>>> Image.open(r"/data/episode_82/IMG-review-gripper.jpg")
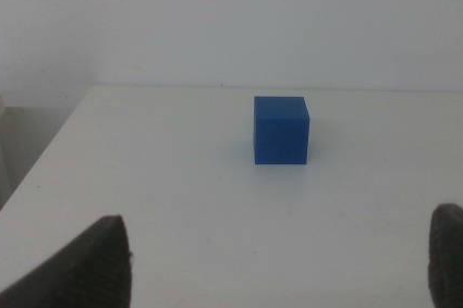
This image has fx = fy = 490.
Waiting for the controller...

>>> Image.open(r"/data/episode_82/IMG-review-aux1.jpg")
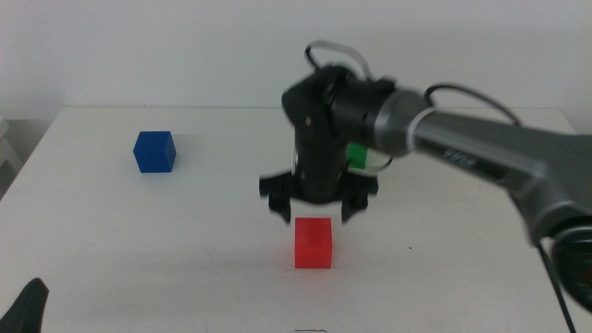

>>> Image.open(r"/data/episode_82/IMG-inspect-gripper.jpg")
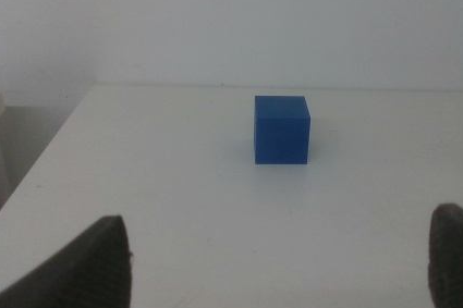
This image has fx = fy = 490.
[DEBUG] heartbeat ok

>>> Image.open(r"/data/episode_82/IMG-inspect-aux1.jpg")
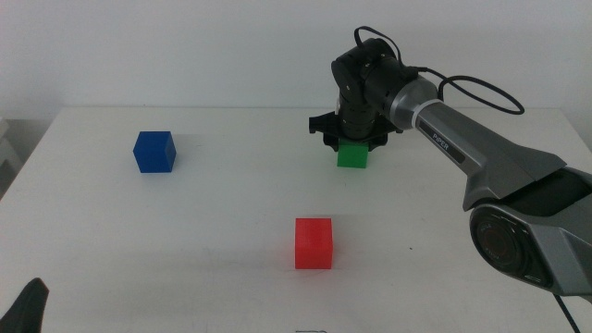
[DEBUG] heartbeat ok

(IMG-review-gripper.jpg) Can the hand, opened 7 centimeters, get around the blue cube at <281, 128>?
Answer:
Yes.
